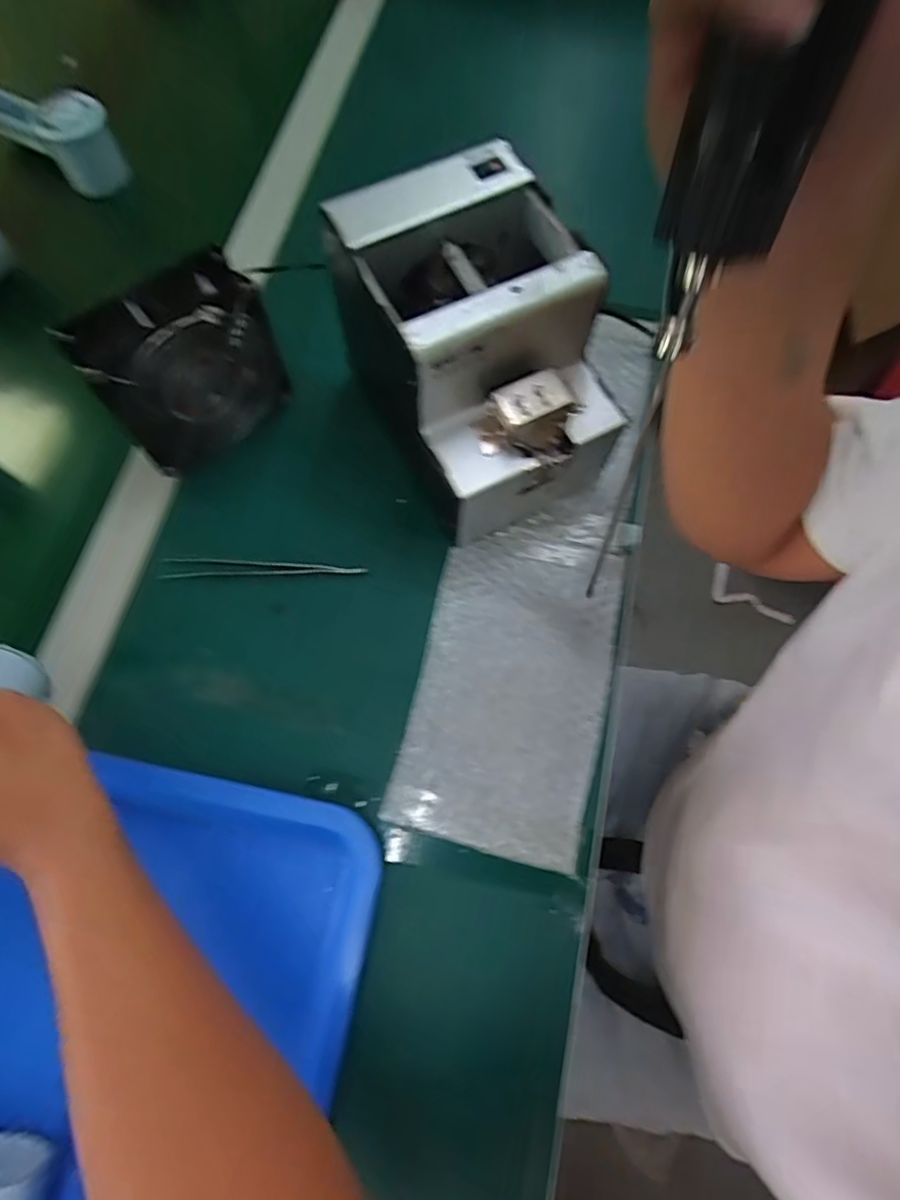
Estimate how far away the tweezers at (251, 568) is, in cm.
42.5
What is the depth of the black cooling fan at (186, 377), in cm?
41.3
